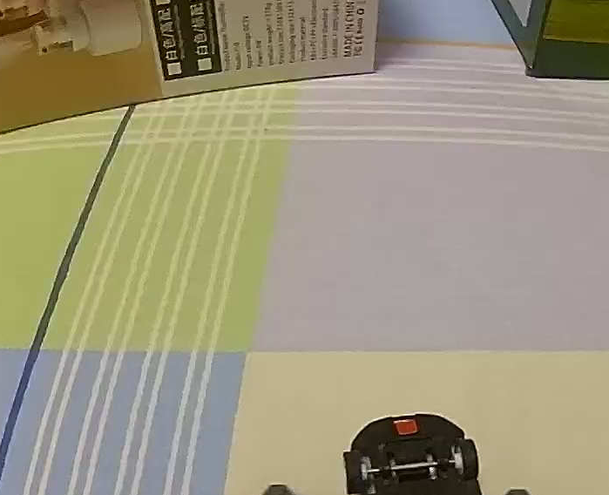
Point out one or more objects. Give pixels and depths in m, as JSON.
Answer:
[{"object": "checked tablecloth", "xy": [464, 253], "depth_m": 0.214}]

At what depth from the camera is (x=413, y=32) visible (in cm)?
30.4

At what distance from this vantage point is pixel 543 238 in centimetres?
21.7

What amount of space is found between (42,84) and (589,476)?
251 mm

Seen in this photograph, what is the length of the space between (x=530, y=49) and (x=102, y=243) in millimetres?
198

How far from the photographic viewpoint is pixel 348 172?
241 mm

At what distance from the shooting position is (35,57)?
0.244 m

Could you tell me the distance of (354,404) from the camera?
0.593 ft

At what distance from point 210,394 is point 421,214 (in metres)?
0.096

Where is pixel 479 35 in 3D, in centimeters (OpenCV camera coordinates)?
(8.2, -10.7, 30.2)

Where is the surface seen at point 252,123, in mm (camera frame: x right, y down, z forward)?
(-22, -50, 261)

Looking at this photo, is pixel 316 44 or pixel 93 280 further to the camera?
pixel 316 44

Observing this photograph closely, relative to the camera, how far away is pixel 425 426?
6.19 inches

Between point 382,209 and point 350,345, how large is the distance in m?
0.057

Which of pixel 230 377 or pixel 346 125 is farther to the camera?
pixel 346 125

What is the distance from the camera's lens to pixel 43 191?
0.801ft

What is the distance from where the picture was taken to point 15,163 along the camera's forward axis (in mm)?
257

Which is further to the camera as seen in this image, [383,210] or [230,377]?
[383,210]
